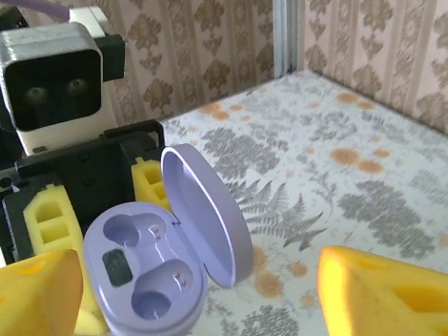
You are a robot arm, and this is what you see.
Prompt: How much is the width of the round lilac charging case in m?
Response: 0.06

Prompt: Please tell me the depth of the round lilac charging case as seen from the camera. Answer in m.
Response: 0.14

